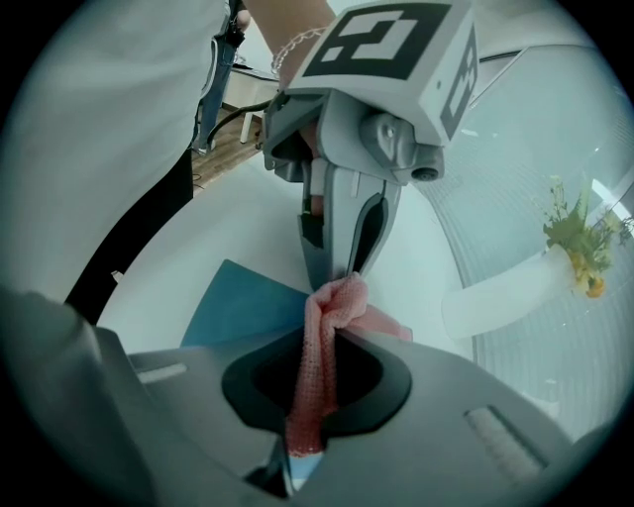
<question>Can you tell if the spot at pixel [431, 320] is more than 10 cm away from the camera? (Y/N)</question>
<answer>Y.</answer>
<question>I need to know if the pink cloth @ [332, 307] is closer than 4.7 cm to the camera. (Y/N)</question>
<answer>N.</answer>
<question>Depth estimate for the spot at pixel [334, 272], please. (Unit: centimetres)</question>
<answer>Roughly 10.7 cm.</answer>
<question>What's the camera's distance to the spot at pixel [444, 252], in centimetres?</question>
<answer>Roughly 39.3 cm.</answer>
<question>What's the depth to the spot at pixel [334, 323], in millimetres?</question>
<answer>Roughly 75 mm.</answer>
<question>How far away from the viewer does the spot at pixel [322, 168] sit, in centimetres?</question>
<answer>Roughly 8.5 cm.</answer>
